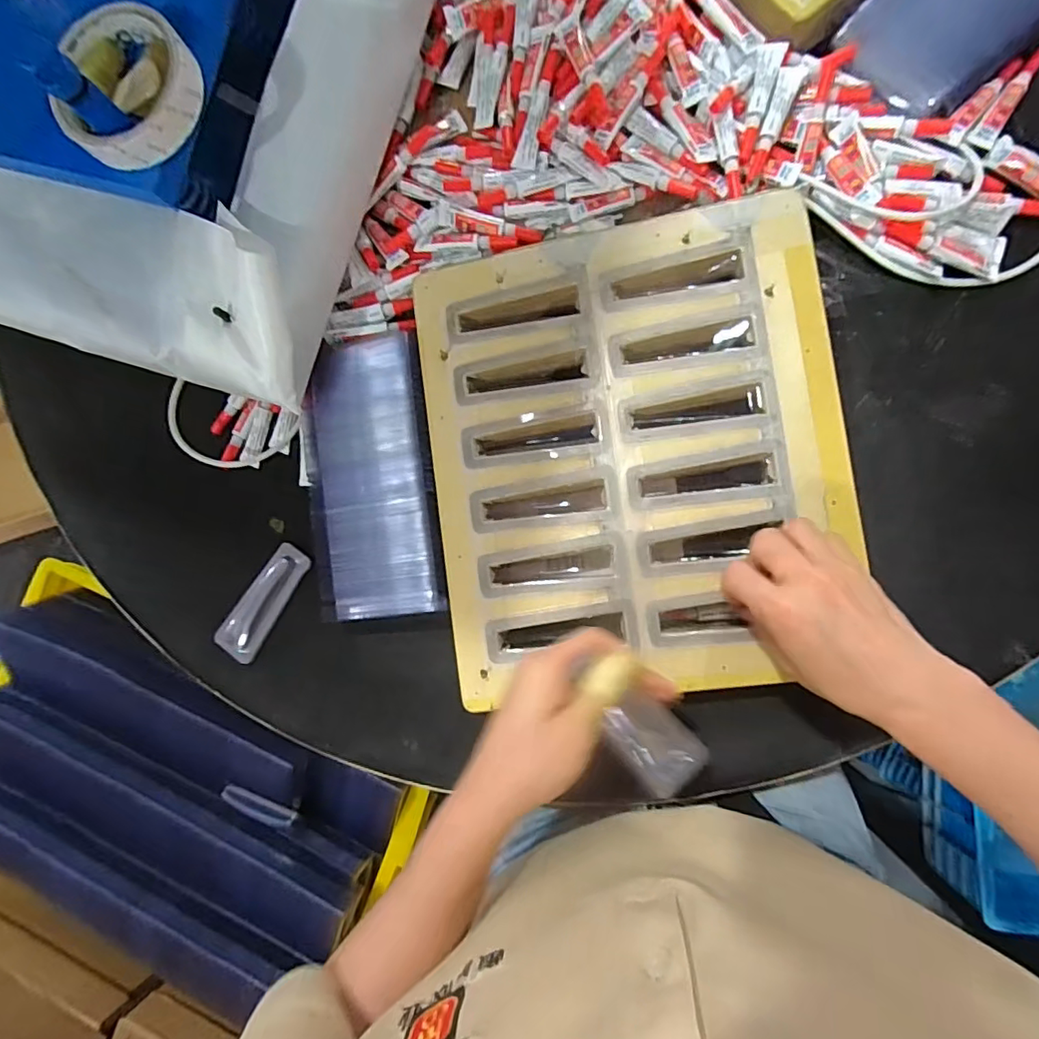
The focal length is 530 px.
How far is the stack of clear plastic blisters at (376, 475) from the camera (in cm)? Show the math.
Endpoints: (354, 339), (389, 619)
Real size ≈ 23.3 cm
Apparent size = √((389 − 354)² + (619 − 339)²) = 282 px
Depth = focal length × real size / apparent size = 530 × 23.3 / 282 = 43.8 cm
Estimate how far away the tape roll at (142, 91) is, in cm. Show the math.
Endpoints: (127, 0), (127, 172)
Real size ≈ 10.6 cm
Apparent size = 172 − 0 = 172 px
Depth = focal length × real size / apparent size = 530 × 10.6 / 172 = 32.7 cm
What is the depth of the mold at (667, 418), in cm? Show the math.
Endpoints: (631, 222), (691, 692)
Real size ≈ 35.4 cm
Apparent size = √((691 − 631)² + (692 − 222)²) = 474 px
Depth = focal length × real size / apparent size = 530 × 35.4 / 474 = 39.6 cm
